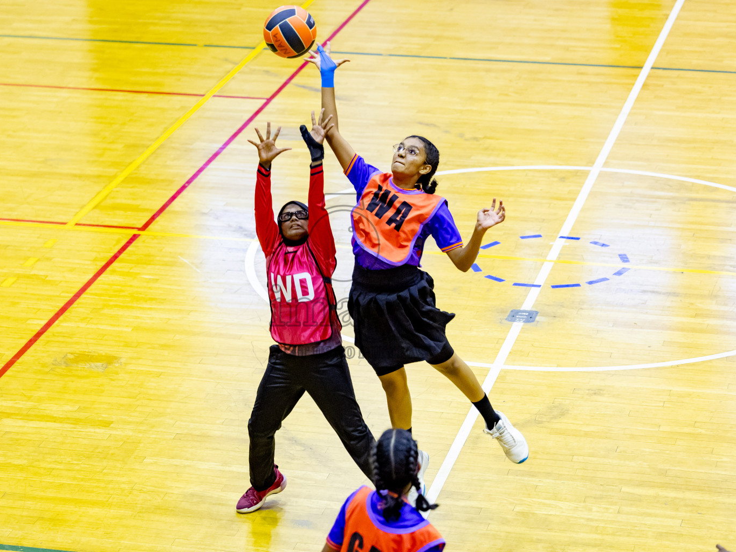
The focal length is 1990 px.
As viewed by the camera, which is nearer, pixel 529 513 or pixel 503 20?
pixel 529 513

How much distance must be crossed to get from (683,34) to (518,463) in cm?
1738

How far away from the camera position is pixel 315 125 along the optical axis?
10522mm

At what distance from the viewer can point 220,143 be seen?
22.1m

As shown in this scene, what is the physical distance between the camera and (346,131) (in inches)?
884

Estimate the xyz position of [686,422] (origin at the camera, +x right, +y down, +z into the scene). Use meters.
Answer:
(2.03, 0.93, 12.72)

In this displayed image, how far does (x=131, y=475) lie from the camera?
473 inches

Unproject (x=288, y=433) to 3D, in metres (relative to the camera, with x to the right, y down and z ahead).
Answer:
(-0.51, 1.02, 12.86)

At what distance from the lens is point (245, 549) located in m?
10.7

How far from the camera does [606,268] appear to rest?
16672 millimetres

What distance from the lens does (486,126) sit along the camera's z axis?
74.1 ft

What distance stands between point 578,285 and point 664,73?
9.70 m

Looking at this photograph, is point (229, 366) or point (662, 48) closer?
point (229, 366)

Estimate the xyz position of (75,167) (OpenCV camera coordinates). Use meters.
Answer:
(-3.10, -1.15, 21.16)

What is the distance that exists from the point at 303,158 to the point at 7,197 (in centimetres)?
320

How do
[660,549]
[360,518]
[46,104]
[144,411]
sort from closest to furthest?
1. [360,518]
2. [660,549]
3. [144,411]
4. [46,104]

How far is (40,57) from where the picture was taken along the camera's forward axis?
2779cm

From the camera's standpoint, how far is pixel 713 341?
14535mm

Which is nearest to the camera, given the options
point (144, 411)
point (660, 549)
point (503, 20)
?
point (660, 549)

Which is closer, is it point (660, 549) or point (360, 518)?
point (360, 518)

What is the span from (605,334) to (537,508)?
375 centimetres

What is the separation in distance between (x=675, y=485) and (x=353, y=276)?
243 cm

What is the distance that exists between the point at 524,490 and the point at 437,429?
4.33 feet
